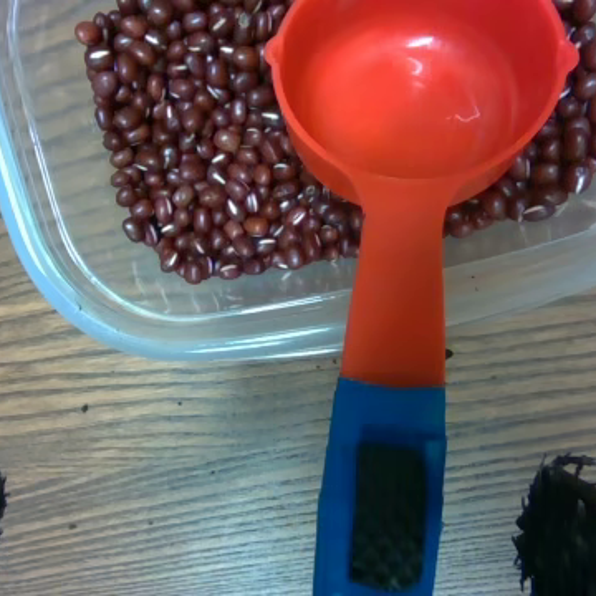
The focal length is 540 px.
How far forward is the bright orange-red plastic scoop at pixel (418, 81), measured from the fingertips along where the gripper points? 7.7 cm
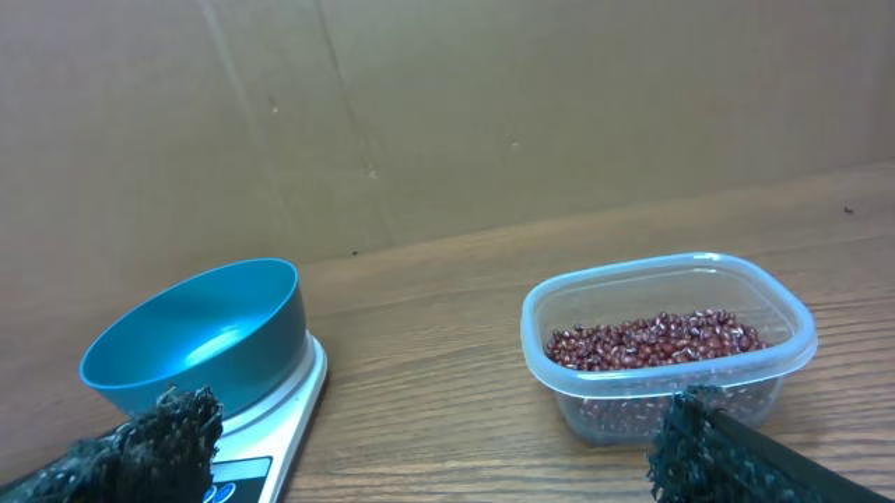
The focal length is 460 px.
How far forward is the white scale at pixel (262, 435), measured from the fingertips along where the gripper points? 17.6 cm
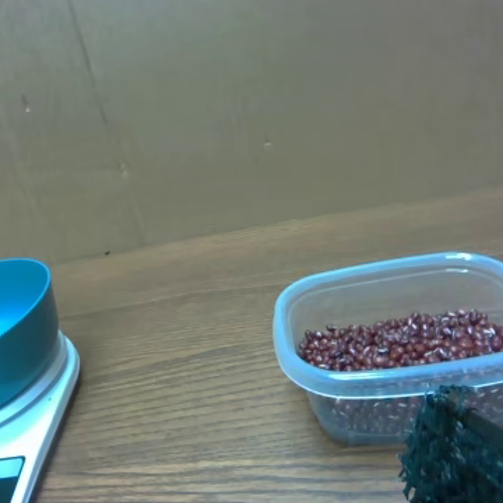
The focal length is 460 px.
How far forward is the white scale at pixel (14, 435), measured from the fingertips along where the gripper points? 17.6 cm
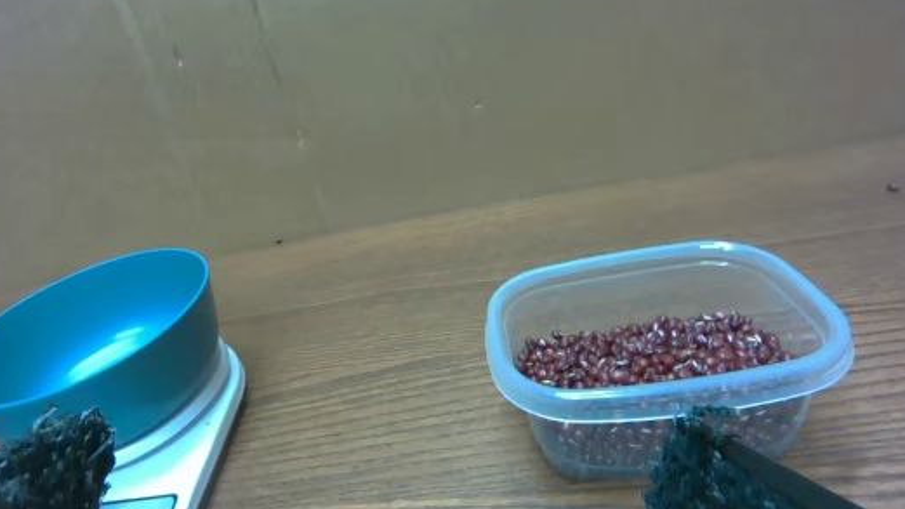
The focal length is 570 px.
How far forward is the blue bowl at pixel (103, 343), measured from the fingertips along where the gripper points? 28.6 cm
